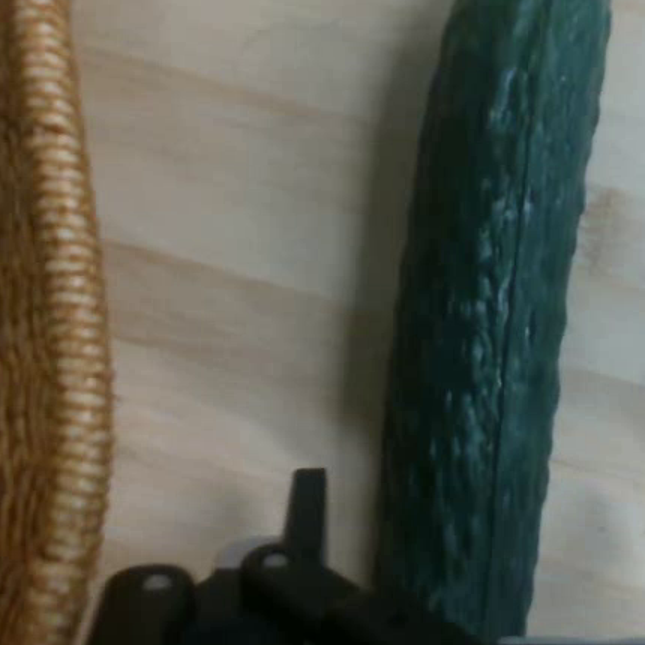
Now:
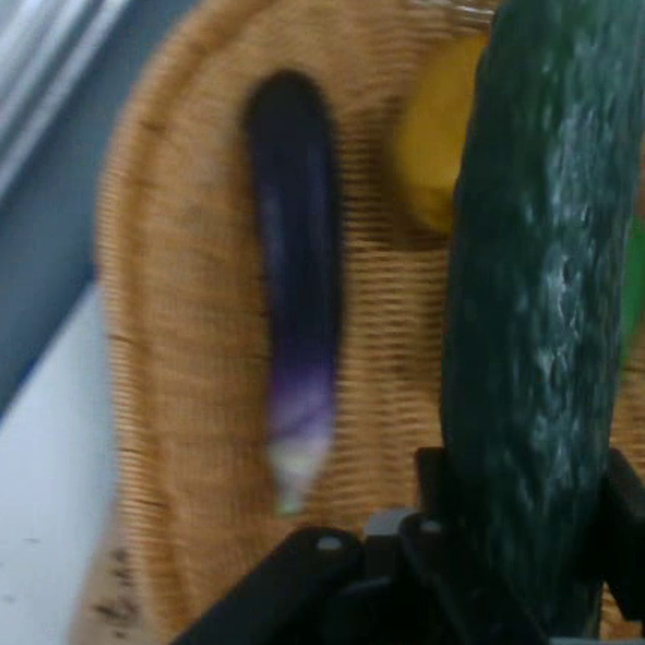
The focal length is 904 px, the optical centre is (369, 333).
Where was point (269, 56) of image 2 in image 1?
out of view
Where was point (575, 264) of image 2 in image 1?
out of view
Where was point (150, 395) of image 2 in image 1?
out of view
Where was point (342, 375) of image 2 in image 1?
out of view
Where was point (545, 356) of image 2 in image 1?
out of view
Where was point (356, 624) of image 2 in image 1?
moved
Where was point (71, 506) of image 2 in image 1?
out of view
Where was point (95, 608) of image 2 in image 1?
out of view
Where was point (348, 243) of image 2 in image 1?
out of view
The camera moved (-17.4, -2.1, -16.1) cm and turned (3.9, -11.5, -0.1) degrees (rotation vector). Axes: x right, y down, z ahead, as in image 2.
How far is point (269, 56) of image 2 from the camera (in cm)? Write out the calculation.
Match in image 1: out of view, so can't triangulate
Estimated depth ≈ 42.0 cm
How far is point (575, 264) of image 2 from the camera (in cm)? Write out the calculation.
Match in image 1: out of view, so can't triangulate
Estimated depth ≈ 15.3 cm
